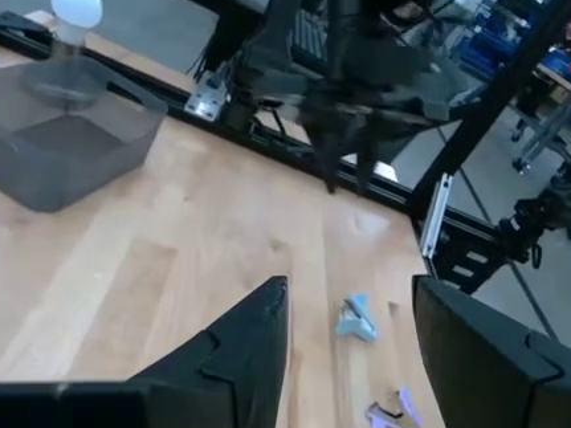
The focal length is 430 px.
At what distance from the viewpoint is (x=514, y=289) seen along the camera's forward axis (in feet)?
8.558

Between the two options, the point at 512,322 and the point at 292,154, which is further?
the point at 292,154

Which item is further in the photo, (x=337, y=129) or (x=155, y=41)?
(x=155, y=41)

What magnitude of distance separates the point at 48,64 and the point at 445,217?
26.68 inches

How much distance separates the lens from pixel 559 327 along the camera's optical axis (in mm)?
2468

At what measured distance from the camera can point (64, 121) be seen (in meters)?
0.568

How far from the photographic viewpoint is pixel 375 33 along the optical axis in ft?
1.196

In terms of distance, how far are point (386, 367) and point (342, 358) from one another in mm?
57

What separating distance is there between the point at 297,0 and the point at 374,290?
0.416 m

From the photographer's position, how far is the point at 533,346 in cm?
6.6

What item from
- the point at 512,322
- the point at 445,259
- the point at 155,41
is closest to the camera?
the point at 512,322

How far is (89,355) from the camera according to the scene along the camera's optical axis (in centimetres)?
35.4

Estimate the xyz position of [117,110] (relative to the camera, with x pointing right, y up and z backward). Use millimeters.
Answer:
(-223, 137, -581)

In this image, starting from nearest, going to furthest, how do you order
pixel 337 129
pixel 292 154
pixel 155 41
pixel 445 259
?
pixel 337 129, pixel 292 154, pixel 445 259, pixel 155 41

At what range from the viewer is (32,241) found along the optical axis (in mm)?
414

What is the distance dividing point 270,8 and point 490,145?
15.268 feet

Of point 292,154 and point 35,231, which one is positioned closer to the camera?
point 35,231

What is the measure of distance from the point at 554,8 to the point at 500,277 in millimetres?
2410

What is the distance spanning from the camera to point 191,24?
345.5 cm

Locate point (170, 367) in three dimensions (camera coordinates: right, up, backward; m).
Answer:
(-0.017, -0.022, -0.063)

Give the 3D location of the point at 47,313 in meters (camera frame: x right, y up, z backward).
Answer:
(-0.199, -0.083, -0.367)

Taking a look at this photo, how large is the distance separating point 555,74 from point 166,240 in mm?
4993

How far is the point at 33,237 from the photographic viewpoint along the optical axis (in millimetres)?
418
